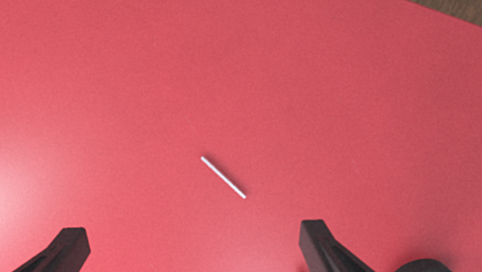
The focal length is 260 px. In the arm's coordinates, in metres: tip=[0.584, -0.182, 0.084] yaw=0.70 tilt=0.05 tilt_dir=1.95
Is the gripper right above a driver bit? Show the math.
Driver bit: pixel (223, 177)
Where the gripper would land: (204, 128)
Error right in the picture ≈ 0.019 m
Error up in the picture ≈ -0.057 m
Picture right, in the arm's axes = (cos(yaw), sin(yaw)) = (cos(0.70), sin(0.70)) = (0.765, 0.644)
Picture up, in the arm's axes = (-sin(yaw), cos(yaw)) = (-0.644, 0.765)
Move = error right * picture right + error up * picture up = 0.019 * (0.765, 0.644) + (-0.057) * (-0.644, 0.765) = (0.051, -0.031) m
Target = tip + move = (0.584, -0.182) + (0.051, -0.031) = (0.635, -0.213) m
Distance to move = sqrt(0.051^2 + (-0.031)^2) = 0.060 m
Lined up (within 0.02 m)? 0.060 >= 0.02, so no
